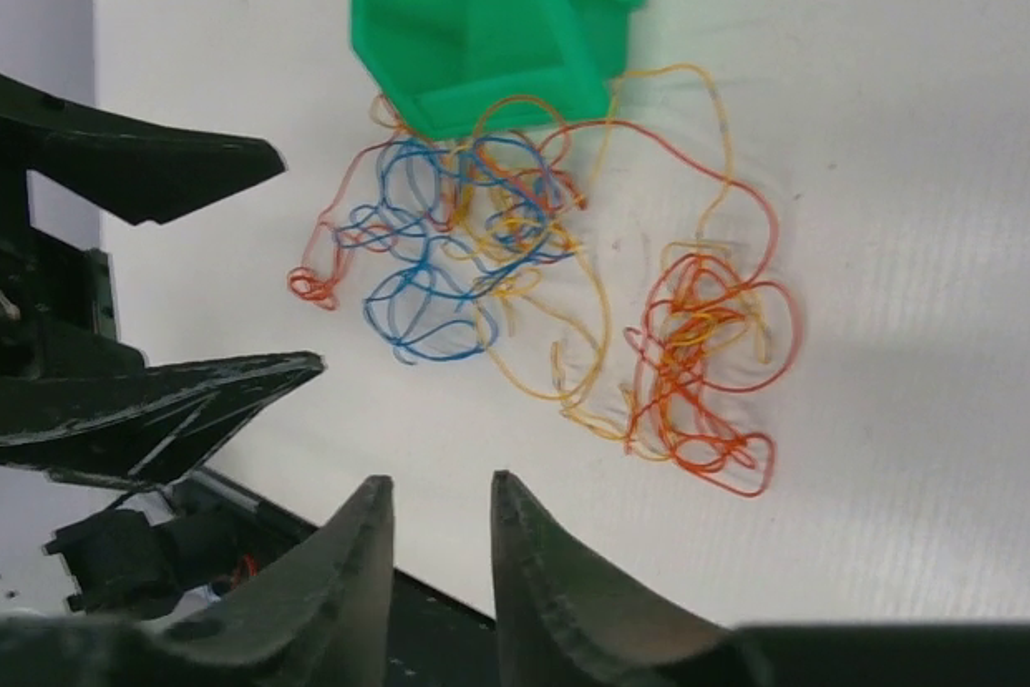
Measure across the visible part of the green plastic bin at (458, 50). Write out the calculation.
Real size ≈ 12.8 cm
Edge pixels: (365, 65), (626, 65)
Apparent size = 626 - 365 = 261 px
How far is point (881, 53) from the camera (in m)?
0.272
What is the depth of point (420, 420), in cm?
46.7
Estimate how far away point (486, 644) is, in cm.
45.5
